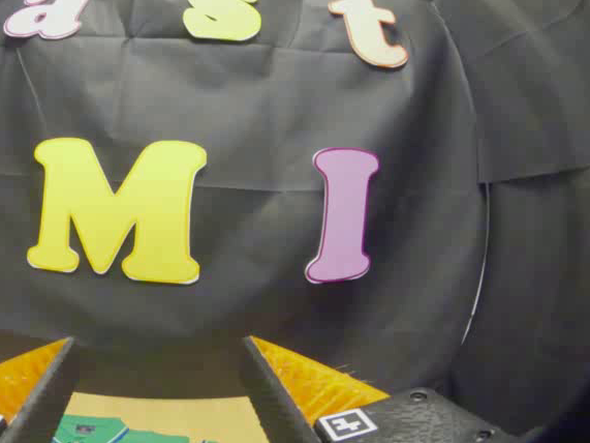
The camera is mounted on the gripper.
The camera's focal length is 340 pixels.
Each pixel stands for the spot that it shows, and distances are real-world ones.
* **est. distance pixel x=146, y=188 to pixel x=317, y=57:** 57.6 cm
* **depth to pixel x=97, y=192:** 53.8 cm
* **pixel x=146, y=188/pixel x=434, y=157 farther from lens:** Pixel x=434, y=157
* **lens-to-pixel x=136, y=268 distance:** 55.4 cm
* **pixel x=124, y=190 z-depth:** 55.6 cm
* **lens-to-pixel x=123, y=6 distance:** 61.0 cm
